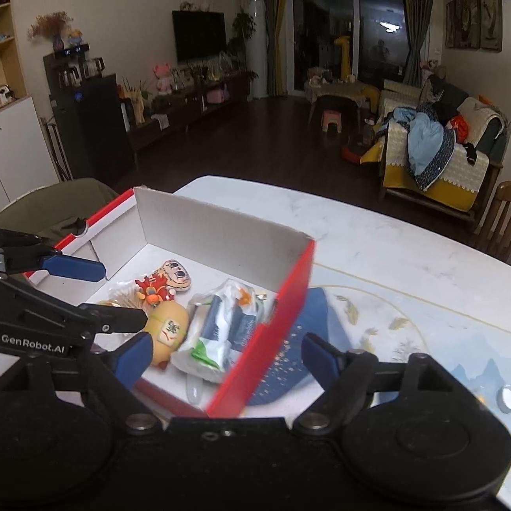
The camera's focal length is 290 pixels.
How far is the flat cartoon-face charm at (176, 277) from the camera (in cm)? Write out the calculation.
True size ≈ 5.1 cm
Endpoints: (164, 262), (187, 290)
Size in pixels = √((187 - 164)² + (290 - 262)²) = 36 px
Depth = focal length · true size / size in pixels = 290 · 5.1 / 36 = 41.1 cm
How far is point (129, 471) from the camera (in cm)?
4.1
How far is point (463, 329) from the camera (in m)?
0.315
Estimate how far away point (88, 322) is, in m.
0.158
